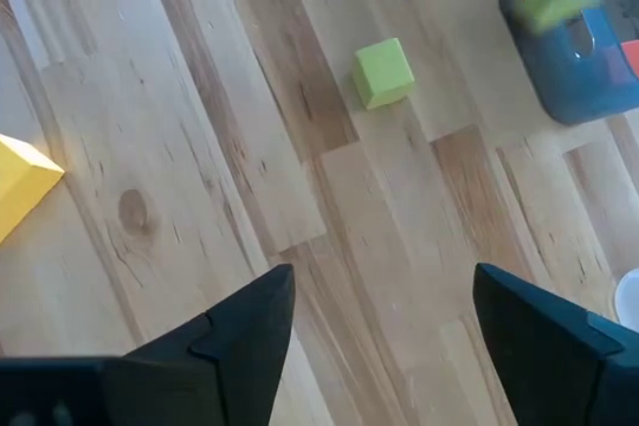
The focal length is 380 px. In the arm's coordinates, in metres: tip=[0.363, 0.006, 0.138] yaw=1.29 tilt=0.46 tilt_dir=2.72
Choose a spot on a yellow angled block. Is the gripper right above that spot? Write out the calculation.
Yellow angled block: at (27, 175)
Where the gripper would land: (352, 263)
Gap right in the picture: about -0.185 m
Gap up in the picture: about 0.049 m
Picture right, in the arm's axes = (cos(yaw), sin(yaw)) = (cos(1.29), sin(1.29)) = (0.277, 0.961)
Picture up, in the arm's axes = (-sin(yaw), cos(yaw)) = (-0.961, 0.277)
Move = gap right * picture right + gap up * picture up = -0.185 * (0.277, 0.961) + 0.049 * (-0.961, 0.277) = (-0.098, -0.164) m
Goal = tip + move = (0.363, 0.006) + (-0.098, -0.164) = (0.265, -0.158) m
Length of the move = sqrt((-0.098)^2 + (-0.164)^2) = 0.191 m
Lined up (within 0.02 m)? 0.191 >= 0.02, so no
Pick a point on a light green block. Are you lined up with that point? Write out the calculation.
Light green block: at (382, 75)
Where the gripper would land: (352, 263)
Gap right in the picture: about 0.016 m
Gap up in the picture: about 0.117 m
Picture right, in the arm's axes = (cos(yaw), sin(yaw)) = (cos(1.29), sin(1.29)) = (0.277, 0.961)
Picture up, in the arm's axes = (-sin(yaw), cos(yaw)) = (-0.961, 0.277)
Move = gap right * picture right + gap up * picture up = 0.016 * (0.277, 0.961) + 0.117 * (-0.961, 0.277) = (-0.108, 0.048) m
Goal = tip + move = (0.363, 0.006) + (-0.108, 0.048) = (0.255, 0.054) m
Length of the move = sqrt((-0.108)^2 + 0.048^2) = 0.118 m
Lined up (within 0.02 m)? 0.118 >= 0.02, so no
